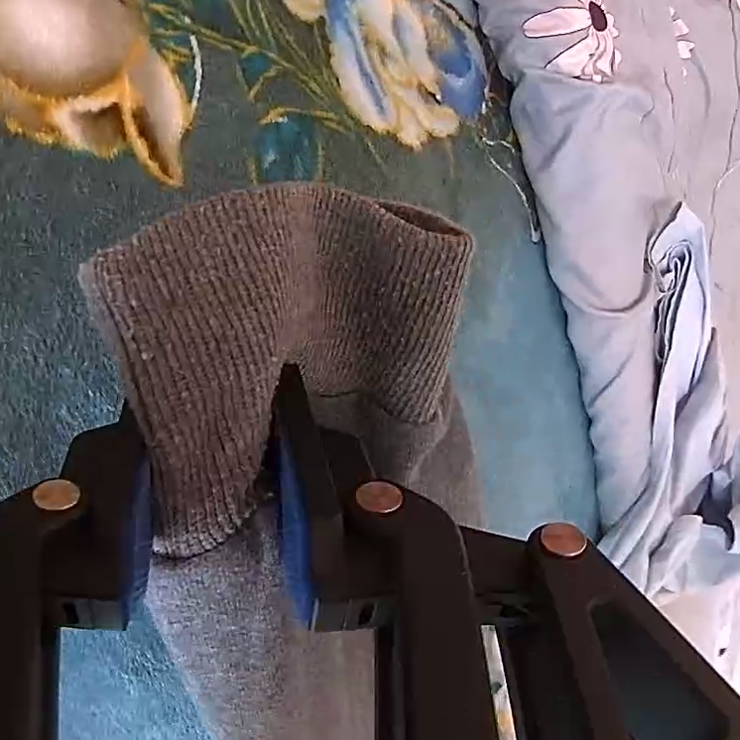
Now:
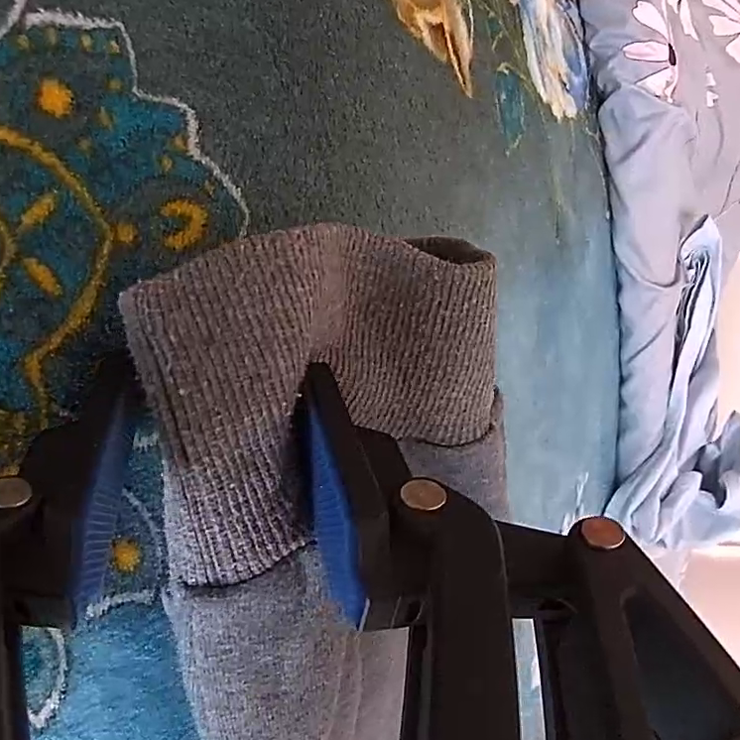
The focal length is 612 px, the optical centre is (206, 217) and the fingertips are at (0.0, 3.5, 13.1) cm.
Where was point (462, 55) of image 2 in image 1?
[164, 131]
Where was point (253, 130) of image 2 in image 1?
out of view
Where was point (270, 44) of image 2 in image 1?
out of view
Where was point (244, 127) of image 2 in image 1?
out of view
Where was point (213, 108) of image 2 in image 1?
out of view
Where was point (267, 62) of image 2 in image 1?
out of view
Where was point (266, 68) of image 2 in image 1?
out of view
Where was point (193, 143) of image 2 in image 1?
out of view
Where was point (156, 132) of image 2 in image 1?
out of view
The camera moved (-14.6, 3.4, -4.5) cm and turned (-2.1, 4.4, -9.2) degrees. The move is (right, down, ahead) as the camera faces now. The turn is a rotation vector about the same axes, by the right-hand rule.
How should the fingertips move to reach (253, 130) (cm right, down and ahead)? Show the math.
Same point in image 1: out of view, so can't triangulate
Depth by eye ≈ 15.8 cm
Right of the camera = (x − centre x) × depth / focal length = (253 − 206) × 15.8 / 612 = 1.2 cm
Down from the camera = (y − centre y) × depth / focal length = (130 − 217) × 15.8 / 612 = -2.2 cm
Offset = (right, down, depth) − fingertips = (1.2, -2.2, 15.8) − (0.0, 3.5, 13.1) = (1.2, -5.7, 2.7) cm
Is that point where the fingertips would close? no
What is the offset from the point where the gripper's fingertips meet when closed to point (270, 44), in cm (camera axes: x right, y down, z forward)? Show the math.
Same point in image 1: out of view, so can't triangulate
Depth by eye ≈ 16.7 cm
Right of the camera ≈ 1.8 cm
Down from the camera ≈ -4.9 cm
Offset = (right, down, depth) − fingertips = (1.8, -4.9, 16.7) − (0.0, 3.5, 13.1) = (1.8, -8.4, 3.6) cm
Is that point where the fingertips would close? no
